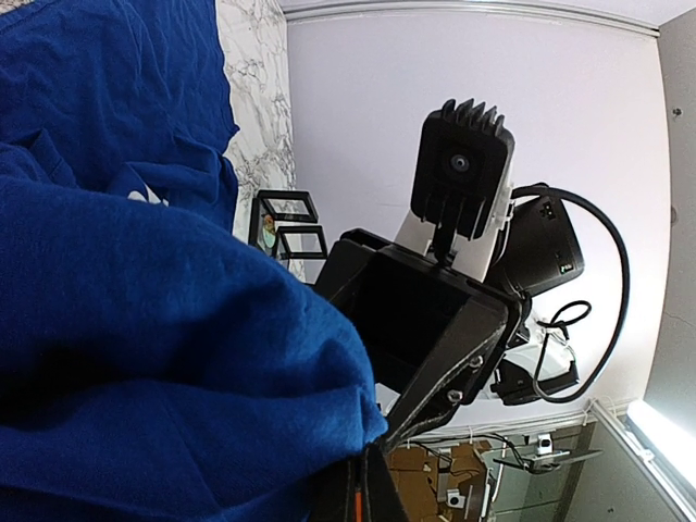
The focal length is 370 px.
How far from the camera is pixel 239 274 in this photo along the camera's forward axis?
7.3cm

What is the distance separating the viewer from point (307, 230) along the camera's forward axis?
0.542 metres

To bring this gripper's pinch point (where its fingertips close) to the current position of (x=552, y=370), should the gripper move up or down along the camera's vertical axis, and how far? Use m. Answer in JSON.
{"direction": "down", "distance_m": 0.071}

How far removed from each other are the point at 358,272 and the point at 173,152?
0.632ft

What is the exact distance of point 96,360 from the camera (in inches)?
2.46

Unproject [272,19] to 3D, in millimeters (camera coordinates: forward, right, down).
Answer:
(542, -149, -446)

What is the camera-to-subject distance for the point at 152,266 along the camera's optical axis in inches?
2.46

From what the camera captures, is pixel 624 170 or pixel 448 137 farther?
pixel 624 170

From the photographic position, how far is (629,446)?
62.1 centimetres

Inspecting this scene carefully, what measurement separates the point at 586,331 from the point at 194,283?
961 mm

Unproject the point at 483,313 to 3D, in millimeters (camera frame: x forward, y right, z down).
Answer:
(149, 54, 19)

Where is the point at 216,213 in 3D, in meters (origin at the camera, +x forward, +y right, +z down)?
(0.330, -0.131, -0.052)

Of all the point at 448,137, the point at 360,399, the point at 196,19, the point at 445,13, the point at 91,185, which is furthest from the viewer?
the point at 445,13

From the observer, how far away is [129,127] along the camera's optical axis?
200 millimetres

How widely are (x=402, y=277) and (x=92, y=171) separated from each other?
0.595 ft

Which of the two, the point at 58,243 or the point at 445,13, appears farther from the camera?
the point at 445,13

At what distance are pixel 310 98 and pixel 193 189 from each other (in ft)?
1.825

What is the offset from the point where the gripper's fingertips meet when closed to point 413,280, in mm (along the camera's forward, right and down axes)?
(78, 26, -48)

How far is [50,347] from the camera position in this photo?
55mm

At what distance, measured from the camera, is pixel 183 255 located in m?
0.066

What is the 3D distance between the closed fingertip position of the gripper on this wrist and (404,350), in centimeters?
9.5

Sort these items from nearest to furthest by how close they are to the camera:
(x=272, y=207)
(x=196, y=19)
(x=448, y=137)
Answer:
(x=448, y=137)
(x=196, y=19)
(x=272, y=207)

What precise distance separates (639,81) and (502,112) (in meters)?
0.422

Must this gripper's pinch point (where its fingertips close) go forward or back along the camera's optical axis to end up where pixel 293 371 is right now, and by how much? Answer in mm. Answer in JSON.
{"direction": "back", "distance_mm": 18}

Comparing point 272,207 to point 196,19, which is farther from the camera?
point 272,207

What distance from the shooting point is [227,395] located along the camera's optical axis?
0.217 ft

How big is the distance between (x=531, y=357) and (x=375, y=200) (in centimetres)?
49.4
